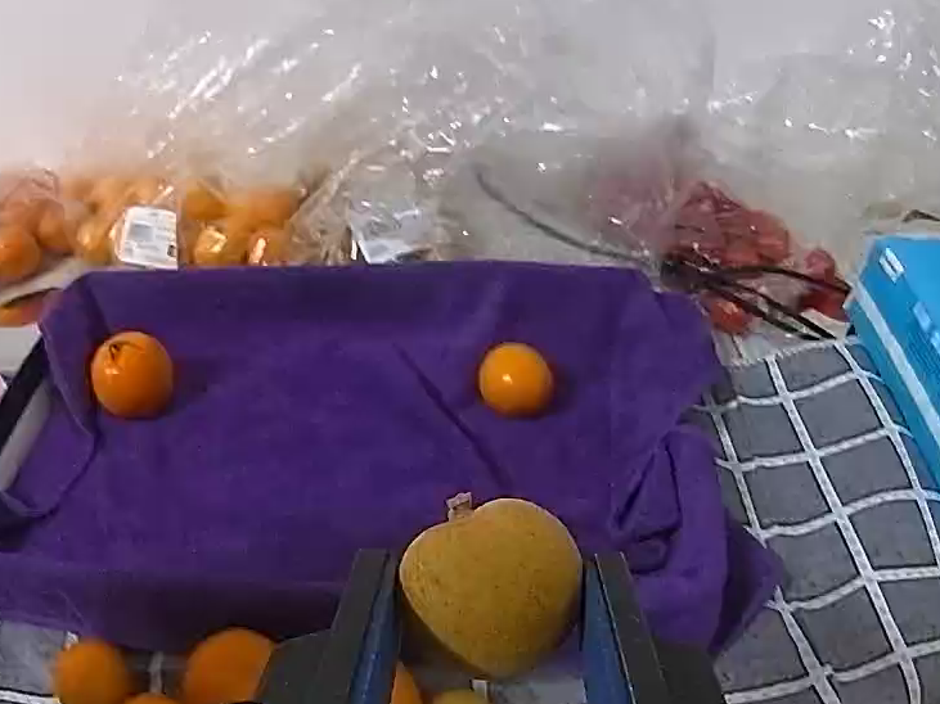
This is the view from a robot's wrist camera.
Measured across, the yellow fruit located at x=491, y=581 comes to 25 millimetres.
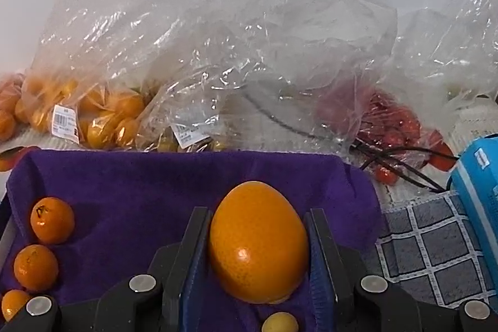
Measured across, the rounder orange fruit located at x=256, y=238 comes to 30 millimetres.
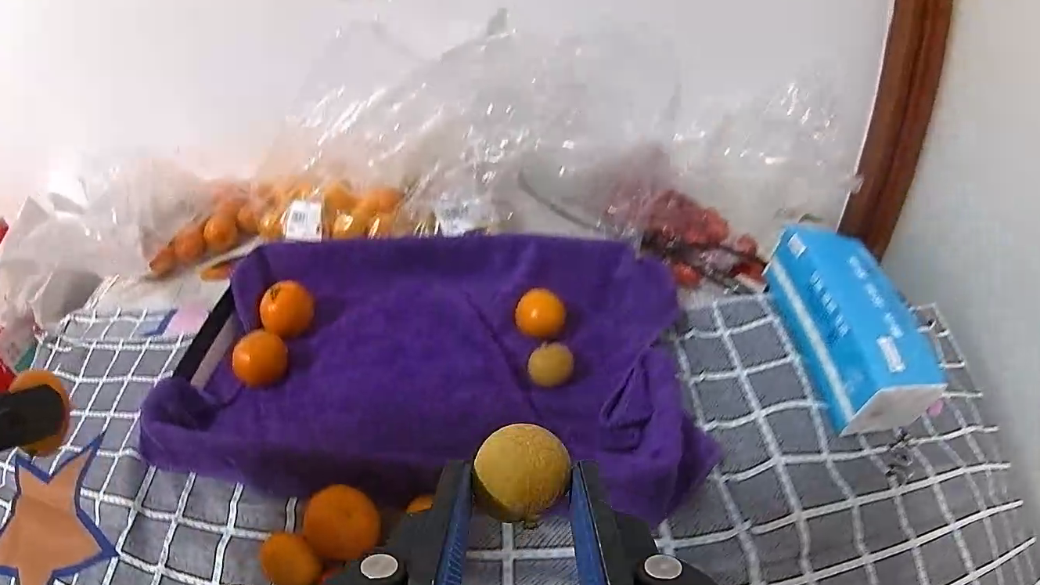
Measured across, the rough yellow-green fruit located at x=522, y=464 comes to 22 millimetres.
